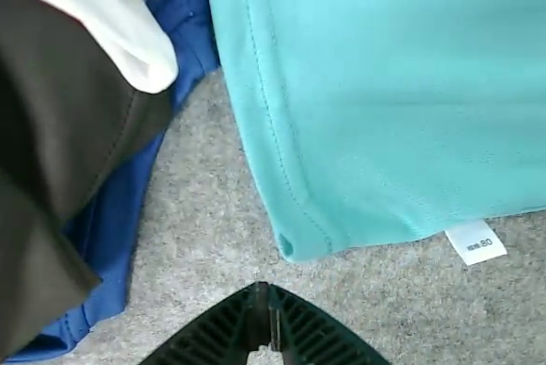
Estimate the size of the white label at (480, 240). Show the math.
Actual size ≈ 1.7 cm
Edges: (455, 249), (496, 235)
Size in the image = sqrt((496 - 455)^2 + (249 - 235)^2) = 43 px
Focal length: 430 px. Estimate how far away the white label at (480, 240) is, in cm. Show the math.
Depth = focal length * actual size / size in the image = 430 * 1.7 / 43 = 17.0 cm
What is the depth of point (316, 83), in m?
0.152
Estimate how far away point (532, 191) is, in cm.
16.4
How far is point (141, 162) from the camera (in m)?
0.157
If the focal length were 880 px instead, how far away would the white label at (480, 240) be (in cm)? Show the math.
Depth = focal length * actual size / size in the image = 880 * 1.7 / 43 = 34.8 cm
